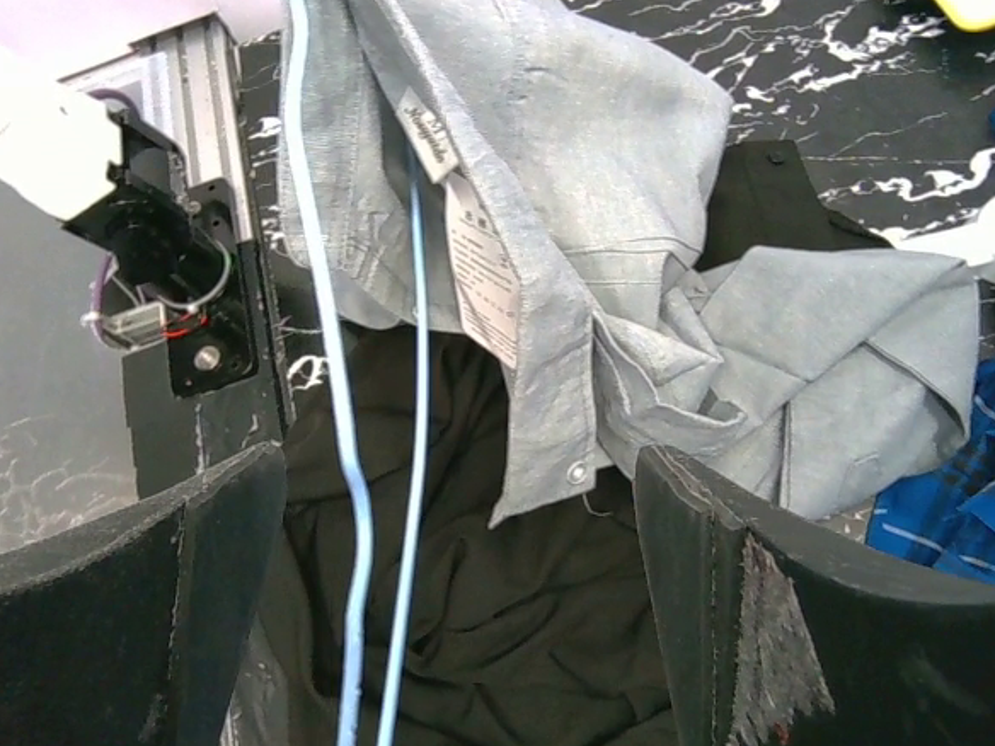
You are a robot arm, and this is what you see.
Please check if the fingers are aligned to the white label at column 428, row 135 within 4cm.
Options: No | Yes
Yes
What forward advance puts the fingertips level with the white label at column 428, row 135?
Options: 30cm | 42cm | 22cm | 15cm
15cm
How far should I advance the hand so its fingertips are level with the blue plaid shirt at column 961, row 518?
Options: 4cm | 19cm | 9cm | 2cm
9cm
